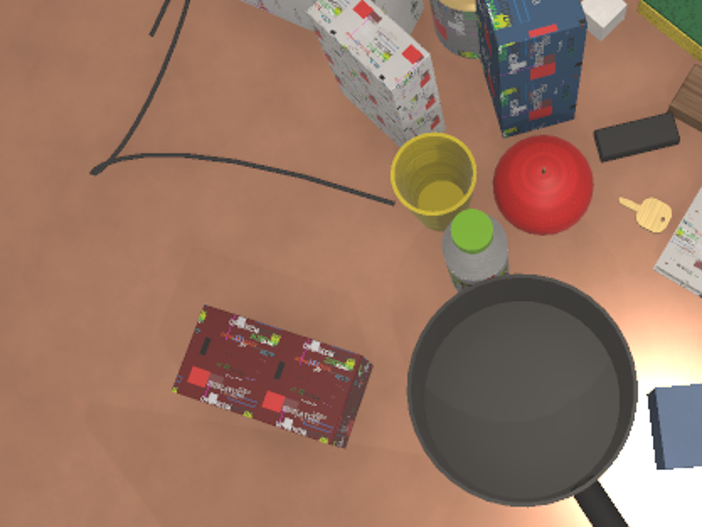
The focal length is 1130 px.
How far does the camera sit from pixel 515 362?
3.022ft

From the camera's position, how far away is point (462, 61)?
984 millimetres

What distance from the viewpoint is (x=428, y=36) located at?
3.259 ft

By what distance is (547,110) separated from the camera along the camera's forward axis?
91.7 centimetres

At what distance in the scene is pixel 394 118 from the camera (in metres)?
0.88

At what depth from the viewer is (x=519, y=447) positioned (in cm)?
90.7

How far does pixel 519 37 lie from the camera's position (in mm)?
763

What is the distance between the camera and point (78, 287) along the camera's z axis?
0.99 metres
